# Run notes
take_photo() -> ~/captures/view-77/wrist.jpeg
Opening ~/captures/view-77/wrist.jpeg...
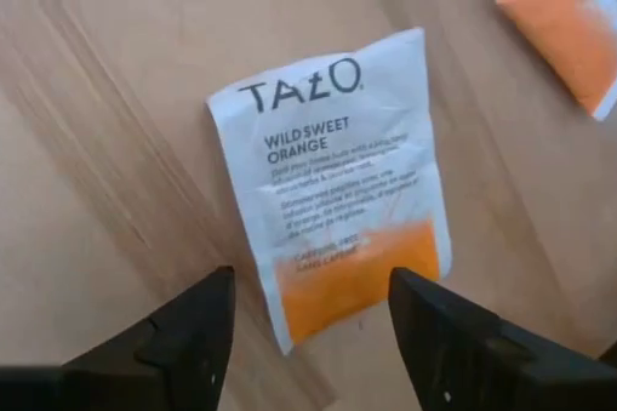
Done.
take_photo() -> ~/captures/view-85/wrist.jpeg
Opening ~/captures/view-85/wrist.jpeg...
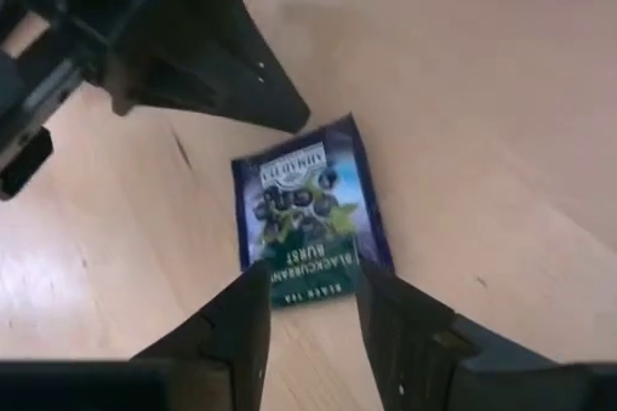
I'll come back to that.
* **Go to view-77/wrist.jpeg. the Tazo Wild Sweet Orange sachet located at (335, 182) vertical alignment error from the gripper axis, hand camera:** 26 millimetres up
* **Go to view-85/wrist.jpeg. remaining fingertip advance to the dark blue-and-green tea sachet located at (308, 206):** 58 millimetres
